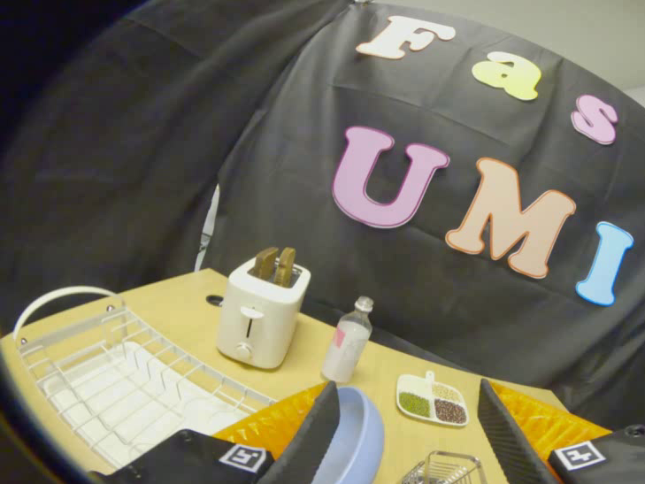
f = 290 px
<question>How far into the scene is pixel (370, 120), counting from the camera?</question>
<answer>83 centimeters</answer>
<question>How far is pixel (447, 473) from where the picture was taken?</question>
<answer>26 centimeters</answer>
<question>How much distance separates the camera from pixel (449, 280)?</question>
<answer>75 centimeters</answer>
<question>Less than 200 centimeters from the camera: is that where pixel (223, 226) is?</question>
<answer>Yes</answer>
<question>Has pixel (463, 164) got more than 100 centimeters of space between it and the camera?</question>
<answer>No</answer>
